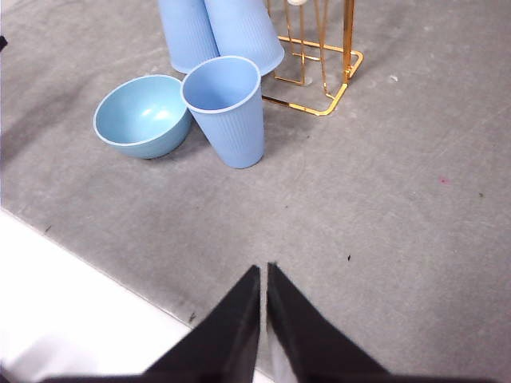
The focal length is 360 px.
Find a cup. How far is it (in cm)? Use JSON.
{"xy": [227, 110], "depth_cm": 33.5}
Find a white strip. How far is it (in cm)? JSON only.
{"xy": [73, 312], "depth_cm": 36.7}
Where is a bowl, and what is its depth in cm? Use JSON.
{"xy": [142, 116], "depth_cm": 48.8}
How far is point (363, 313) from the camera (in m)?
0.32
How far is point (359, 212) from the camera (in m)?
0.38
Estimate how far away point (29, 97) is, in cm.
59.1
